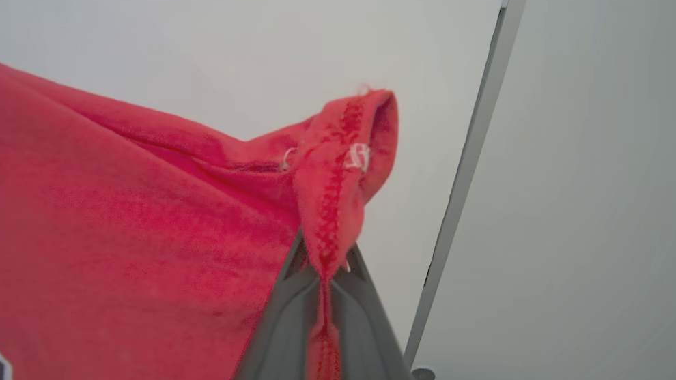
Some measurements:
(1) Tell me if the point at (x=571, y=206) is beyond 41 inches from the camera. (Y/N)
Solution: N
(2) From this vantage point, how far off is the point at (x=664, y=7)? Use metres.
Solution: 0.33 metres
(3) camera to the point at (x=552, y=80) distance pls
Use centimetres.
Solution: 36 centimetres
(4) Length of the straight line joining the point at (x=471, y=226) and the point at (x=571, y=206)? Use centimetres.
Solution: 12 centimetres
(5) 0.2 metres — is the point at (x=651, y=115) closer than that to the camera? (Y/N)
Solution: N
